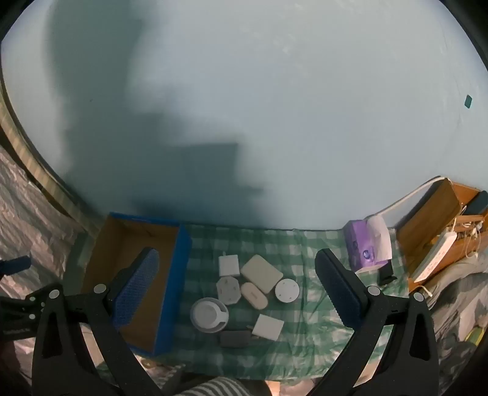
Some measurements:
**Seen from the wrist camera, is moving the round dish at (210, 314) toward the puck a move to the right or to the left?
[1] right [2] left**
[1] right

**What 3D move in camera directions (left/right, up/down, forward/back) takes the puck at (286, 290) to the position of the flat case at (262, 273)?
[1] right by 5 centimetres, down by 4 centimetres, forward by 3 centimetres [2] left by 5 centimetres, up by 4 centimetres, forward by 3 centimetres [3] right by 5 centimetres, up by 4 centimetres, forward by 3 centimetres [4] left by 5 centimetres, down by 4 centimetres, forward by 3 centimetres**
[2] left by 5 centimetres, up by 4 centimetres, forward by 3 centimetres

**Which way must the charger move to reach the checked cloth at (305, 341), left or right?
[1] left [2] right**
[2] right

